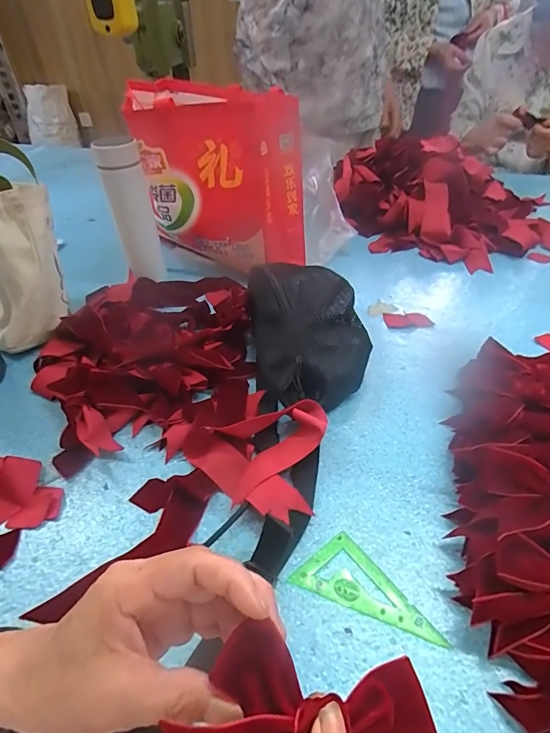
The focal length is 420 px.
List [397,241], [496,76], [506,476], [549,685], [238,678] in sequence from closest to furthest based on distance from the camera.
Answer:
[238,678] < [549,685] < [506,476] < [397,241] < [496,76]

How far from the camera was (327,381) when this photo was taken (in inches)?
18.96

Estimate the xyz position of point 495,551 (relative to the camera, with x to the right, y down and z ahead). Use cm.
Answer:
(17.0, 14.2, 32.4)

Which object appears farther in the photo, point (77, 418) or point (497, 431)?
point (77, 418)

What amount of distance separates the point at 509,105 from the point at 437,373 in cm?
103.0

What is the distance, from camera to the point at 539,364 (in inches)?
18.73

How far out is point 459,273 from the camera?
0.711 metres

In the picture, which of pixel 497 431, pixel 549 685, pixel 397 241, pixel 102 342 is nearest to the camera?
pixel 549 685

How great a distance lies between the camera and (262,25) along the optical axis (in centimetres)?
90.6

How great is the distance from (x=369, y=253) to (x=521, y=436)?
1.550 ft

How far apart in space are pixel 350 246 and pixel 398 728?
2.334 feet

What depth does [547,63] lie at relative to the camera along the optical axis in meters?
1.031

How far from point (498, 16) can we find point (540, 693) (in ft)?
5.254

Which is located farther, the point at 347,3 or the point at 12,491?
the point at 347,3

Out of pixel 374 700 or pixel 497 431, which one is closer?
pixel 374 700

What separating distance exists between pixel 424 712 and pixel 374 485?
0.216 meters

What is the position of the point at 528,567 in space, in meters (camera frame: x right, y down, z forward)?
(0.188, 0.149, 0.312)

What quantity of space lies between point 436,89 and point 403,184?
0.779m

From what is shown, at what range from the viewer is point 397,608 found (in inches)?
13.21

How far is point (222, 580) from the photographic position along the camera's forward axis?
19.9 cm

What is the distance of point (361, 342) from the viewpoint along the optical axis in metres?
0.505

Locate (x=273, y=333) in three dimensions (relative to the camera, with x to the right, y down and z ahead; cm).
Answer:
(-0.2, -4.1, 51.3)

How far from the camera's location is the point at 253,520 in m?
0.393
